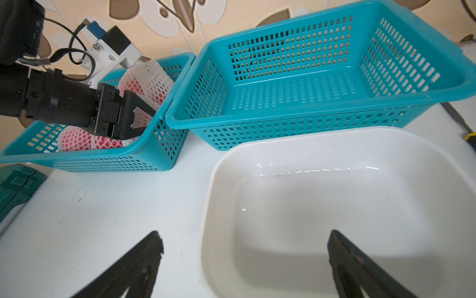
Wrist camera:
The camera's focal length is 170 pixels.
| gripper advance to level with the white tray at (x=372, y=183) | 11.1 centimetres. |
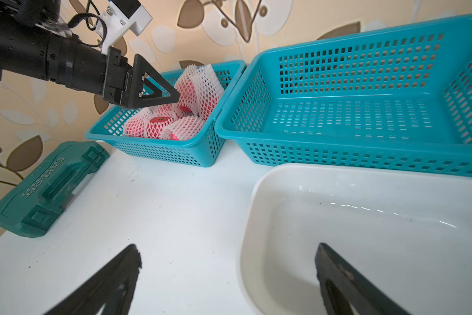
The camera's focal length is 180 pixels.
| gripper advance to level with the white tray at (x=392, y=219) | 9.8 centimetres. |
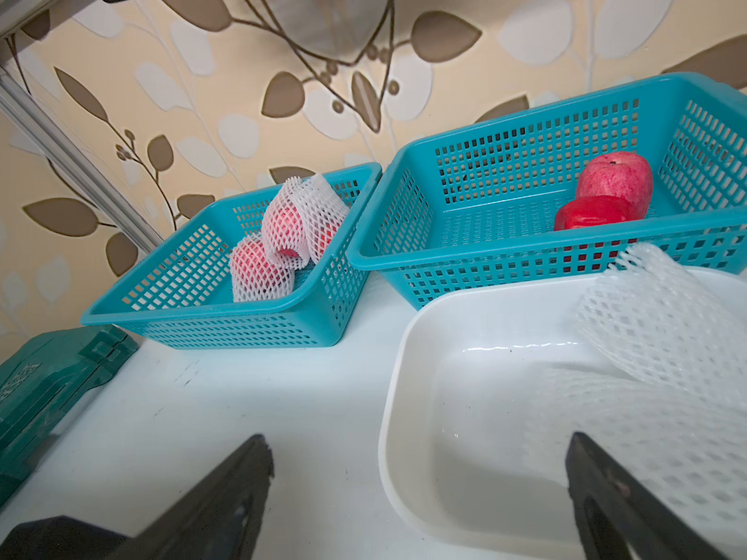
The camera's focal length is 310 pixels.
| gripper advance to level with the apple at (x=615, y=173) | 25.2 centimetres. |
